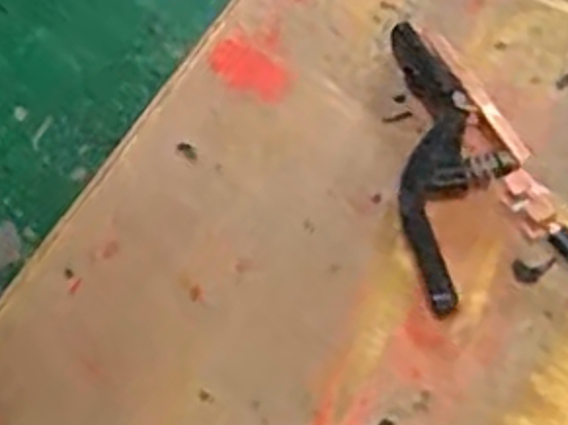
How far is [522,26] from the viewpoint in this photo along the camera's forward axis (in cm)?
48.0

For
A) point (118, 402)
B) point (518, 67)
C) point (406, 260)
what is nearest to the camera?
point (118, 402)

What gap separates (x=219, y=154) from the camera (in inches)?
16.79

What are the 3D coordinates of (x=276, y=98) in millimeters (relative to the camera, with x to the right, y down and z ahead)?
(-3, -46, 445)

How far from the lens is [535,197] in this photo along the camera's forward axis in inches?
16.27

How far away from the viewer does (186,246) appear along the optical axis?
407mm

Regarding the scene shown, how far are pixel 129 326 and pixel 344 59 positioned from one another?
148 mm

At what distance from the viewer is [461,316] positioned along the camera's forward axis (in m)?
0.41

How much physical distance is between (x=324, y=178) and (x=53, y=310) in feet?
0.38

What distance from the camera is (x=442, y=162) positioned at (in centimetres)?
42.2

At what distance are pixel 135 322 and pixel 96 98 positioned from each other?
0.98 meters

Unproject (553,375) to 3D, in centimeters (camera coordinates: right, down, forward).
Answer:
(9.4, 5.7, 40.4)

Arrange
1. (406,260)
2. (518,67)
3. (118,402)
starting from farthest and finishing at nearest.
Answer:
(518,67), (406,260), (118,402)

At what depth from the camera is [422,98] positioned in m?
0.45

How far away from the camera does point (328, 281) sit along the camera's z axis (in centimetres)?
40.8

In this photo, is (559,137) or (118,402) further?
(559,137)

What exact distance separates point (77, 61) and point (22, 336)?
103.0cm

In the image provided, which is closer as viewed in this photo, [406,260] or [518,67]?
[406,260]

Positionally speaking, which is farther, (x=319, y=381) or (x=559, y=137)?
(x=559, y=137)

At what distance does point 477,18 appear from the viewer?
47.8 cm

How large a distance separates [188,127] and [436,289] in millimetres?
114

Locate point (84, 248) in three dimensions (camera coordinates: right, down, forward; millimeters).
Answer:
(-74, 13, 402)
